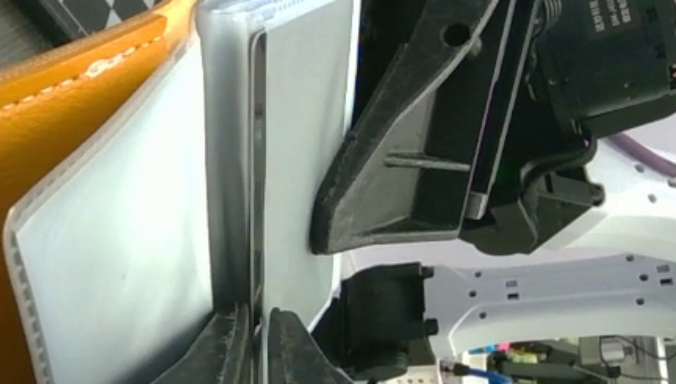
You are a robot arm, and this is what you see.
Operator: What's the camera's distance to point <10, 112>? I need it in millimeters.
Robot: About 83 millimeters from the camera.
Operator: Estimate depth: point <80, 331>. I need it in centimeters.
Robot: Estimated at 9.0 centimeters.
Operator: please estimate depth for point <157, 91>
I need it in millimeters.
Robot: Close to 102 millimeters.
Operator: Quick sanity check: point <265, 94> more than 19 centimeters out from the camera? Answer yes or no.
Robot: no
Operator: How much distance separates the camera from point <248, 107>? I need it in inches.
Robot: Roughly 5.0 inches.
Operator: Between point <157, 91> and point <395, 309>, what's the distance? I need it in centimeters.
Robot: About 46.2 centimeters, straight-line.
